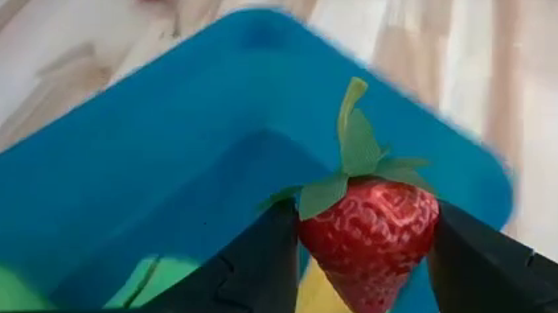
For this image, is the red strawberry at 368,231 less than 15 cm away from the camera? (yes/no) Yes
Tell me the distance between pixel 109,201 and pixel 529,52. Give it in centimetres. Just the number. 24.5
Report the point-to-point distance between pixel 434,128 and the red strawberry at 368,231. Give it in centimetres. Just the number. 6.9
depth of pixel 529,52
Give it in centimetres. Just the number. 24.6
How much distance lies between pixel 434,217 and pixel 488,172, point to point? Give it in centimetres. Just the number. 5.3
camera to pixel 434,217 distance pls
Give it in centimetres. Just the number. 9.2
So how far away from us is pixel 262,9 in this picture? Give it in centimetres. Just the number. 17.1
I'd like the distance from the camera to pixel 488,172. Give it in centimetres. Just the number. 13.2
